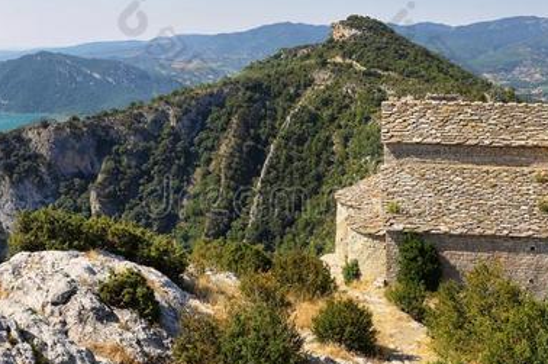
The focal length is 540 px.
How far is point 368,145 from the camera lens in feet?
193

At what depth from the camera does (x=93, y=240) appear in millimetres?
14511

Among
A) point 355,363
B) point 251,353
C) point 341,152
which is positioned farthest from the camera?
point 341,152

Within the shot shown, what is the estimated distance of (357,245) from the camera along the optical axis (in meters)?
18.7

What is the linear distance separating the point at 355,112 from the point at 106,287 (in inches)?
2360

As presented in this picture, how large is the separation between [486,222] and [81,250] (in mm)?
11498

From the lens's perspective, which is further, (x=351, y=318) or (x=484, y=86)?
(x=484, y=86)

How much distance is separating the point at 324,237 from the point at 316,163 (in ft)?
59.5

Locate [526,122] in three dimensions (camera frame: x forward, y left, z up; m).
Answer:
(16.98, -8.19, 1.92)

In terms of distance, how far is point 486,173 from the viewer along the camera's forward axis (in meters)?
17.0

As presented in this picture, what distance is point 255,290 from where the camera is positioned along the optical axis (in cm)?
1318

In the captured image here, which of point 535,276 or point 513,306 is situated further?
point 535,276

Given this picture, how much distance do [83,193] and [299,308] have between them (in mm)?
71287

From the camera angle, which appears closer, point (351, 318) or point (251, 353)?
point (251, 353)

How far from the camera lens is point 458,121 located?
681 inches

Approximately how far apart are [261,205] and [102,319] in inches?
2335

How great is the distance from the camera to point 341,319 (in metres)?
12.1

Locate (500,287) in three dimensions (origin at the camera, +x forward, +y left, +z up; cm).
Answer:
(1357, -588, -274)

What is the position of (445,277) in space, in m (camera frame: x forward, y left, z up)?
(16.47, -5.37, -2.98)

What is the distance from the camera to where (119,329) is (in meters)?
10.1

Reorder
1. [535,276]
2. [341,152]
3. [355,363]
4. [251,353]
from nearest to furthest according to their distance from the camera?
[251,353] → [355,363] → [535,276] → [341,152]

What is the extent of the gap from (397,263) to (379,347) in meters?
4.35

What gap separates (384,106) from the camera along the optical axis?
17639 mm
